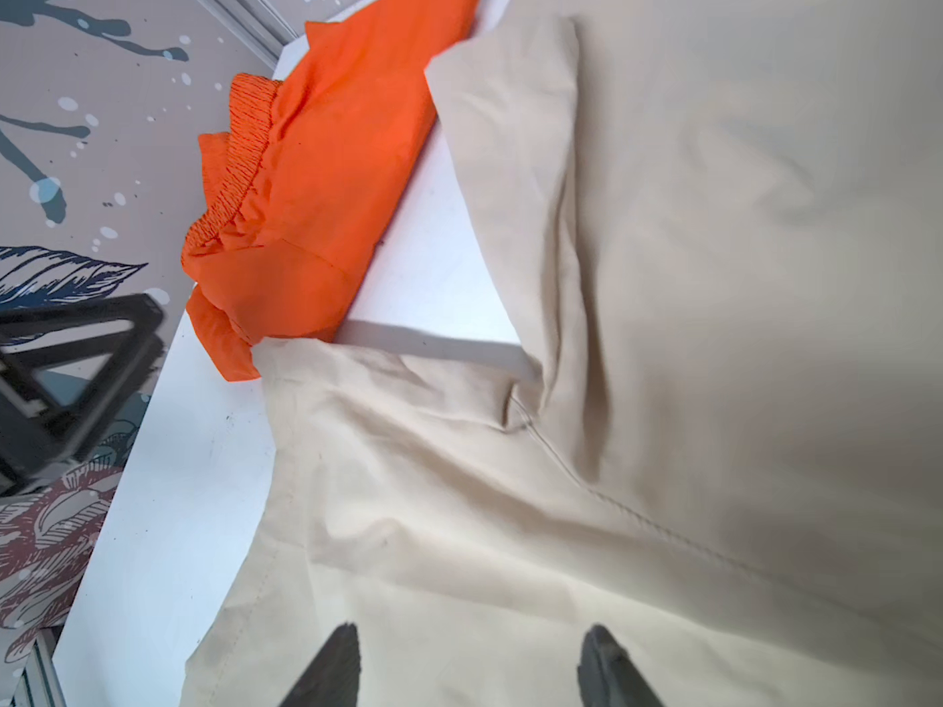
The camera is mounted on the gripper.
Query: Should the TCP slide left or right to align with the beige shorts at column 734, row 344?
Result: Right.
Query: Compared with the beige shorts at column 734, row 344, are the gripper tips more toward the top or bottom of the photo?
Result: Bottom.
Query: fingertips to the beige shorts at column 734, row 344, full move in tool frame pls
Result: 10.1 centimeters right / 2.6 centimeters up / 9.5 centimeters forward.
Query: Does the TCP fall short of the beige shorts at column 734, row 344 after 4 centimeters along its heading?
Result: Yep.
